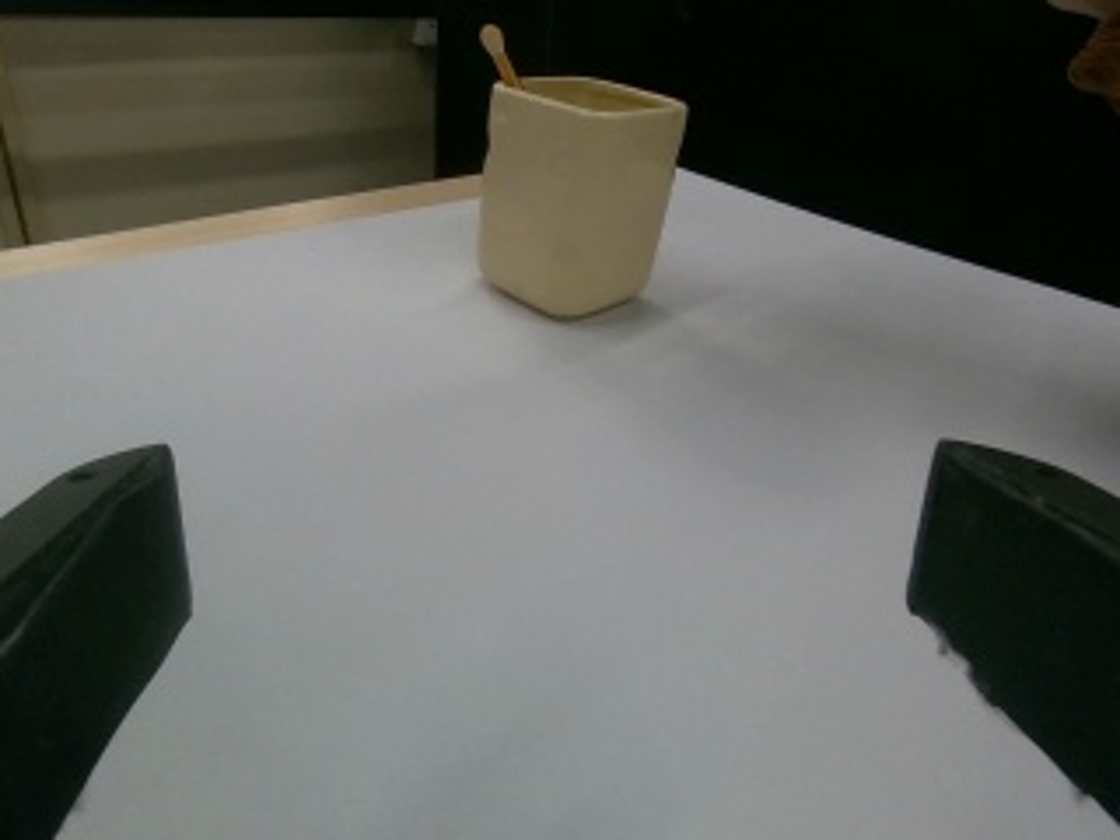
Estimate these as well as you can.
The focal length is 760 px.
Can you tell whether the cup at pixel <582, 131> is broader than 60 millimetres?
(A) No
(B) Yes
(B)
